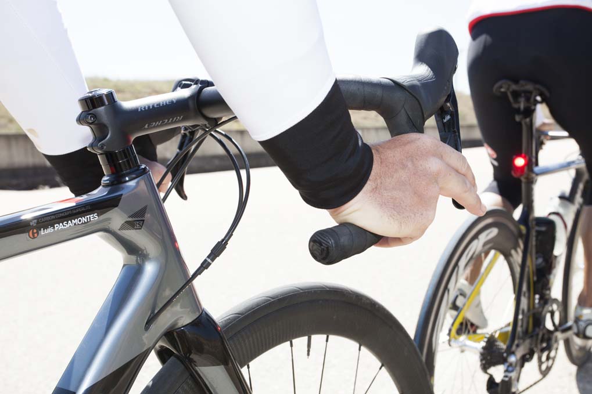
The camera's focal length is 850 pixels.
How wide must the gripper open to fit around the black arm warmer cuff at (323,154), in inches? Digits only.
4.3
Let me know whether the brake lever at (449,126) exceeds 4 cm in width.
no
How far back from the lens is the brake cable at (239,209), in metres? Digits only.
0.894
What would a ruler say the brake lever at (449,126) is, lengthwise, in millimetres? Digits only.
125
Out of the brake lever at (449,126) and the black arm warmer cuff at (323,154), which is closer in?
black arm warmer cuff
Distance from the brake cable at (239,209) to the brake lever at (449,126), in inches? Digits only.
9.2
